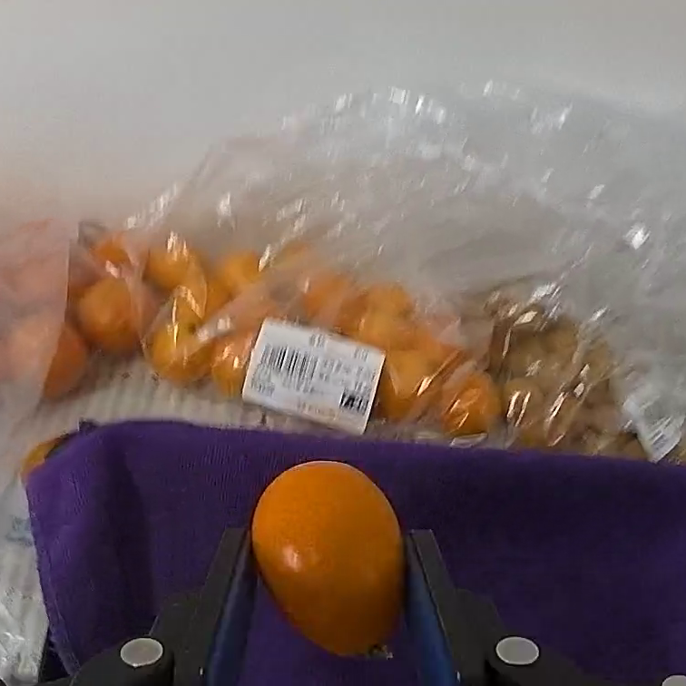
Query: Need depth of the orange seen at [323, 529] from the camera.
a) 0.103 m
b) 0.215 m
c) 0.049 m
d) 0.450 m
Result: a
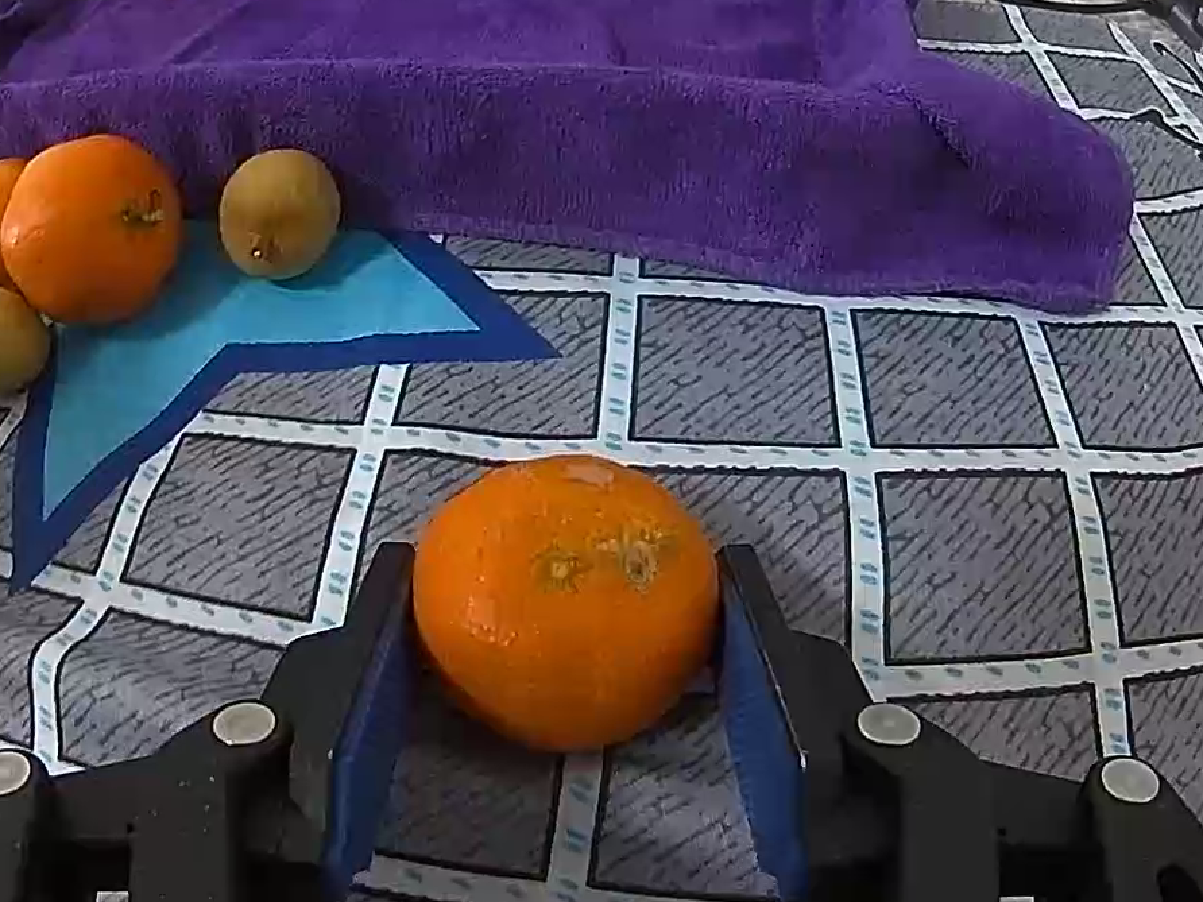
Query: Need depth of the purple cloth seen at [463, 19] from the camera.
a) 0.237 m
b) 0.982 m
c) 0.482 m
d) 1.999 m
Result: a
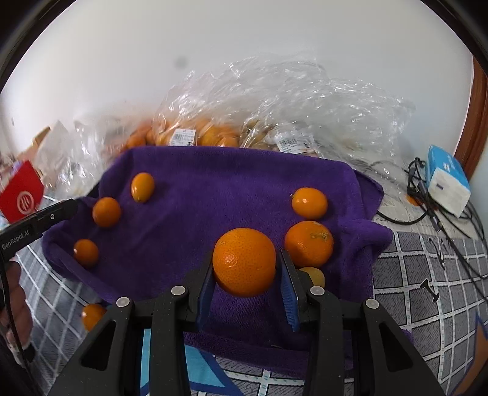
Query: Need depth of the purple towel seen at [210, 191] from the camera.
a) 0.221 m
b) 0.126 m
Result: a
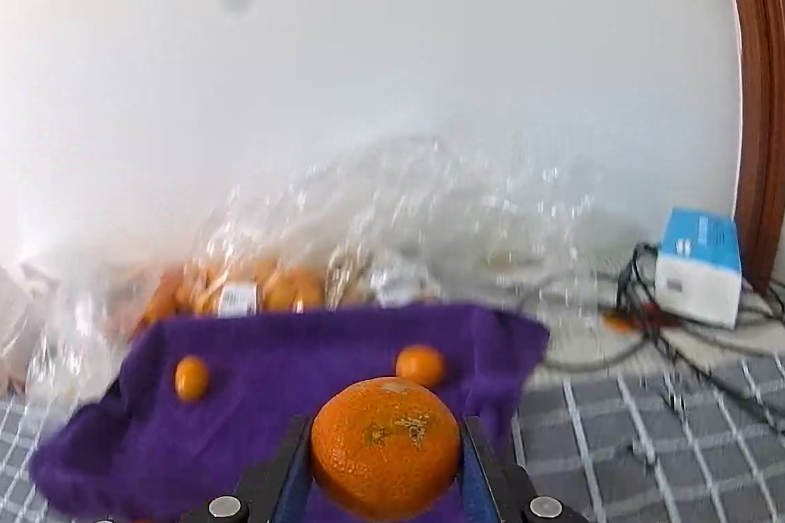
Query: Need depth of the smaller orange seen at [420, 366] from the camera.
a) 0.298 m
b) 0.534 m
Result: a
